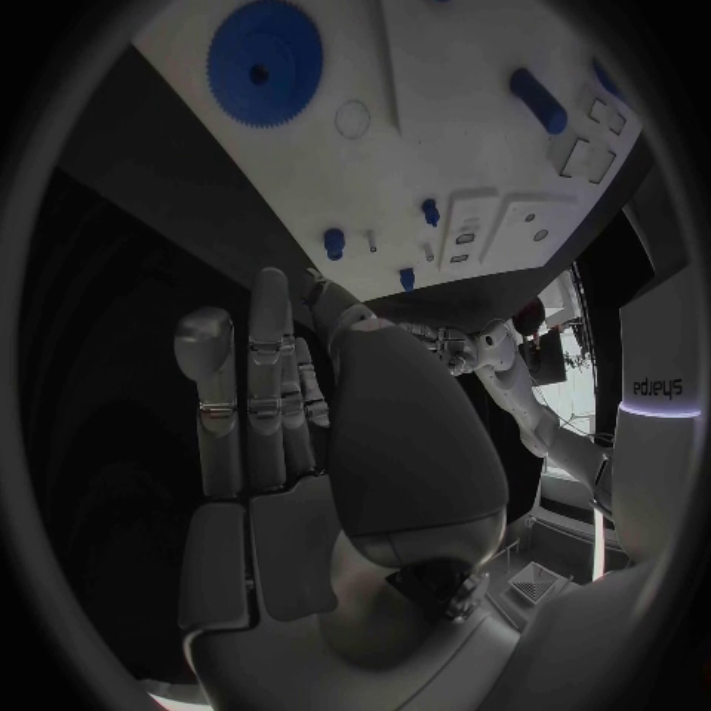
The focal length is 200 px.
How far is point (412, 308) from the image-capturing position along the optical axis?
1.304ft

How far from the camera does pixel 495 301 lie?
15.67 inches

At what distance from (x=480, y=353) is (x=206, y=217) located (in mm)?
488

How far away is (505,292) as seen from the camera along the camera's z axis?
35.6 centimetres

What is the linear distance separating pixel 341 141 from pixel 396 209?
0.261 feet

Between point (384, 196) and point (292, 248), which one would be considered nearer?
point (384, 196)

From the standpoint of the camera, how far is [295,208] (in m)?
0.154

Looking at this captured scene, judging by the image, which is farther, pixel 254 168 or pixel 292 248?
pixel 292 248

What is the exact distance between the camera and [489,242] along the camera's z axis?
0.202 meters

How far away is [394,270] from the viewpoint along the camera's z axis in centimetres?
26.2

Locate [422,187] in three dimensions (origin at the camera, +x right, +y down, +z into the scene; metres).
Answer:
(0.064, -0.119, 0.145)

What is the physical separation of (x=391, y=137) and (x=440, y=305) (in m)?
0.341

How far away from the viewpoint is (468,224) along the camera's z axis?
0.576ft

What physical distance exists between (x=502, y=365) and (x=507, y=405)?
0.118 m

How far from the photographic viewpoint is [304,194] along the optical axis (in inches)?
5.62

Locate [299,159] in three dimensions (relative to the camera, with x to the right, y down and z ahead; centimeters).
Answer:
(-3.7, -11.3, 11.4)

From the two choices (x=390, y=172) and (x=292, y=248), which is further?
(x=292, y=248)

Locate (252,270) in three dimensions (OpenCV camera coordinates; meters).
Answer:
(-0.122, -0.084, 0.221)

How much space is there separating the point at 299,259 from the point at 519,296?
50.1 cm

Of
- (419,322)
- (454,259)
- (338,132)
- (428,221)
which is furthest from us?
(419,322)

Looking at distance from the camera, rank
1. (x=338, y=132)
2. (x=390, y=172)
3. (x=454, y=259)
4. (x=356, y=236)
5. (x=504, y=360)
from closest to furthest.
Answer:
(x=338, y=132)
(x=390, y=172)
(x=356, y=236)
(x=454, y=259)
(x=504, y=360)

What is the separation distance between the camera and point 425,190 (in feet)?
0.484

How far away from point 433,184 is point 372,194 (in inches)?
2.17
